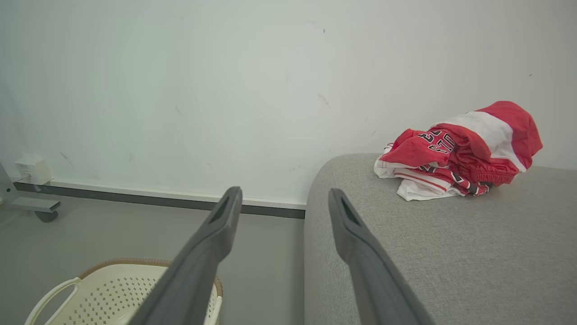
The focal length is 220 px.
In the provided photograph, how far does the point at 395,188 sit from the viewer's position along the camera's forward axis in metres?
0.368

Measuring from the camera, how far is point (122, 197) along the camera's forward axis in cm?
82.6

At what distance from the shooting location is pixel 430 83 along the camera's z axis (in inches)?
22.20

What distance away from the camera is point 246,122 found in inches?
25.78

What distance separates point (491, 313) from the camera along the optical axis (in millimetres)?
191

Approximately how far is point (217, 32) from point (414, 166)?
0.556 metres

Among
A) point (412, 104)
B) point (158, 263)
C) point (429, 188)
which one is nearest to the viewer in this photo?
point (429, 188)

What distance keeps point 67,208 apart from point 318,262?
0.986 meters

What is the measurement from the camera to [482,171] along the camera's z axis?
30.9cm

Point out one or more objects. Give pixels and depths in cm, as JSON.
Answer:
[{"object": "grey seat", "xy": [451, 253], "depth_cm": 24.9}]

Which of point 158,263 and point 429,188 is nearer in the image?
point 429,188

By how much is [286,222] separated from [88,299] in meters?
0.564

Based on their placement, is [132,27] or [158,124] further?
[158,124]

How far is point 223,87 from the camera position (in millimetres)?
609

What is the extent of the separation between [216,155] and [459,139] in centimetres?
63.6

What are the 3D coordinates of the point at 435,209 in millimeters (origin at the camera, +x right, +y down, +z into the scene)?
(217, 44, 313)

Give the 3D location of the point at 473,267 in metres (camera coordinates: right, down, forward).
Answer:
(0.207, 0.097, 0.231)

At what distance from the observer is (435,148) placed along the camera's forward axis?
312 mm
